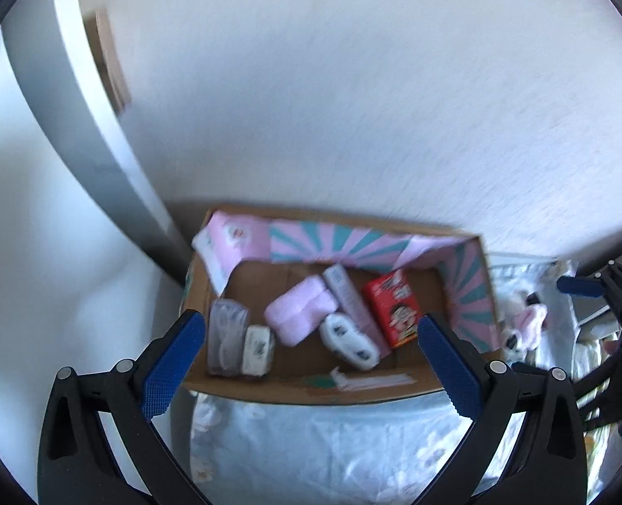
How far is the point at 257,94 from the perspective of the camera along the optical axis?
0.436 feet

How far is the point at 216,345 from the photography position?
22.7cm

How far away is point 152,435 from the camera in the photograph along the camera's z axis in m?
0.040

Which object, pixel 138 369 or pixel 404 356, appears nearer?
pixel 138 369

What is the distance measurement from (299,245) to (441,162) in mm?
159

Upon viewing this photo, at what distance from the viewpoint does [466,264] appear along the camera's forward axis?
0.249 metres

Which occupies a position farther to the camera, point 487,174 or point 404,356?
point 404,356

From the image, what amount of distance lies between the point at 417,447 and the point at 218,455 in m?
0.229

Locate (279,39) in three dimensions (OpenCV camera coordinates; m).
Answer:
(-0.017, -0.113, 0.099)

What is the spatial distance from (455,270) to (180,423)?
36.5cm

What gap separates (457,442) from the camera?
0.217 metres

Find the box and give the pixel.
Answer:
(304, 390)

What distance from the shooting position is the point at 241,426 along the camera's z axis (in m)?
0.220

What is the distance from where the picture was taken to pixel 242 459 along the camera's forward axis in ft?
0.657

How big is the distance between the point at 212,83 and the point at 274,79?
39mm

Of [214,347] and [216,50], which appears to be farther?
[214,347]

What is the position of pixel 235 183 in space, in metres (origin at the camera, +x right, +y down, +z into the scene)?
(-0.066, -0.061, 0.211)

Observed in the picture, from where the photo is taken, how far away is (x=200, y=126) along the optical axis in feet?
0.505
